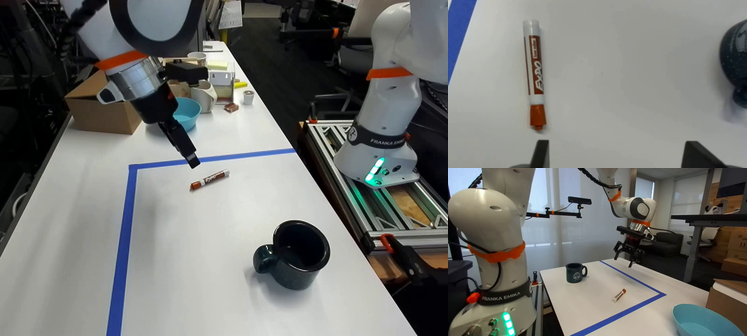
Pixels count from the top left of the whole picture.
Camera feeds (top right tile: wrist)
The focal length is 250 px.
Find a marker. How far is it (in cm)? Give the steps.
Position in the image: (534, 76)
Endpoints: (530, 20), (538, 131)
Span in the image = √((538 − 530)² + (131 − 20)²) = 111 px
Physical span ≈ 12.5 cm
Distance = focal length × physical span ÷ span in the image = 250 × 12.5 ÷ 111 = 28.2 cm
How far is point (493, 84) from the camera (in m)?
0.278
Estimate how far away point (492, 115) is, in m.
0.279
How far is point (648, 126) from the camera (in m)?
0.321
